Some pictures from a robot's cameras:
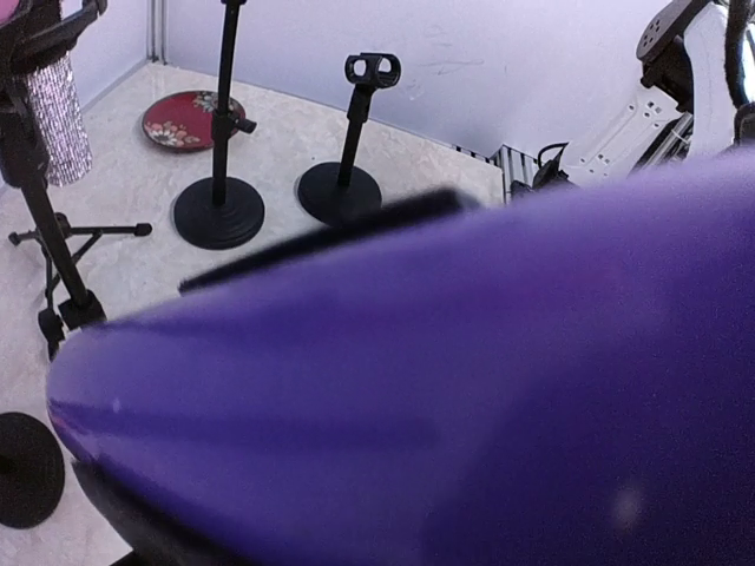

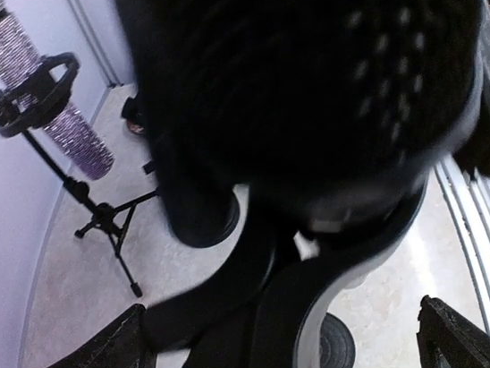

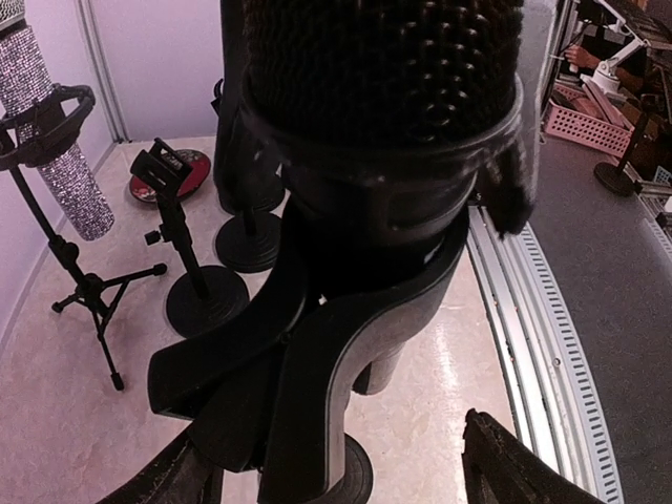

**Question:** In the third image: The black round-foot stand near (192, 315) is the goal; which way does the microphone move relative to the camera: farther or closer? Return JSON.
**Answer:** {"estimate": "farther"}

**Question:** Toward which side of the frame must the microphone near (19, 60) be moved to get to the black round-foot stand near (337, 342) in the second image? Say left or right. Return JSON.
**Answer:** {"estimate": "right"}

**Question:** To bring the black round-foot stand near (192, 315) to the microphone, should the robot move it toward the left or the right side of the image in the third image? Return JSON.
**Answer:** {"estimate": "left"}

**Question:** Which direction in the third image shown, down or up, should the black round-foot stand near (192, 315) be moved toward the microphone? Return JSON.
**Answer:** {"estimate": "up"}

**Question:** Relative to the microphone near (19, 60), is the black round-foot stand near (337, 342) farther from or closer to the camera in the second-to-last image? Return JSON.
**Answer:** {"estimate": "farther"}

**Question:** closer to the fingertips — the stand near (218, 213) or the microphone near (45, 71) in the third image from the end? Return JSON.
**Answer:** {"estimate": "microphone"}

